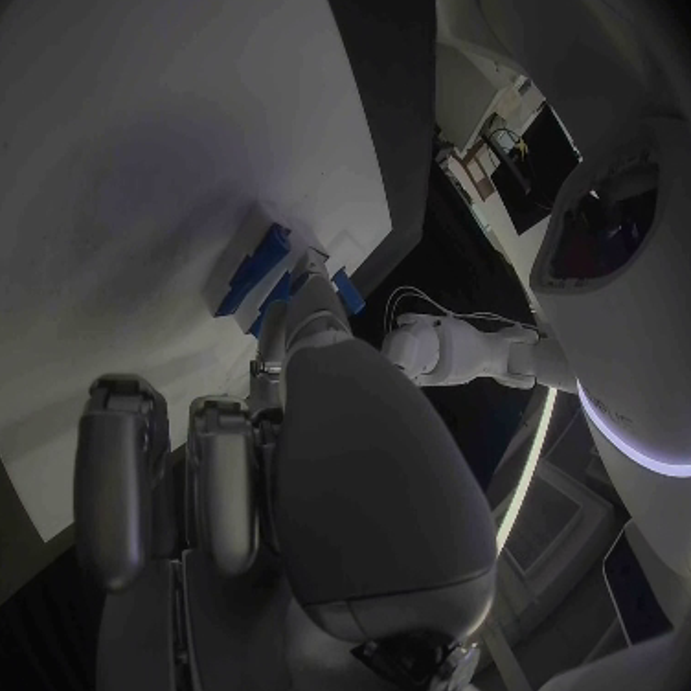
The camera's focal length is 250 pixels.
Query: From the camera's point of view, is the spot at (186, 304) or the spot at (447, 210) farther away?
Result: the spot at (447, 210)
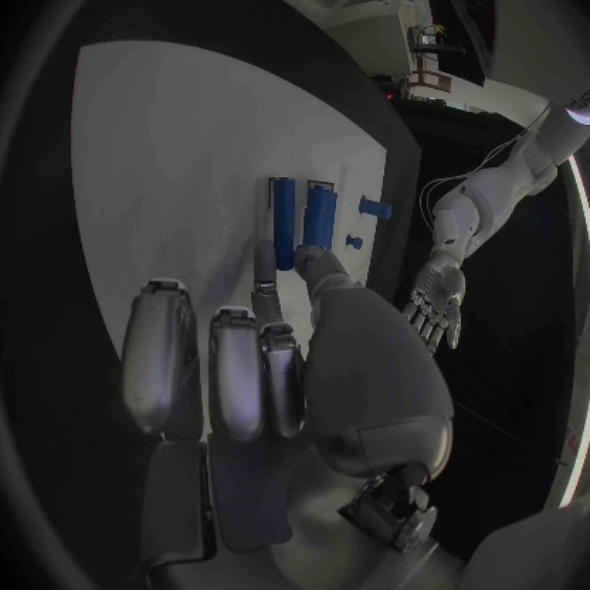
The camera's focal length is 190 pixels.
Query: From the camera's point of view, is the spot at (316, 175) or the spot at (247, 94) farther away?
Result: the spot at (316, 175)
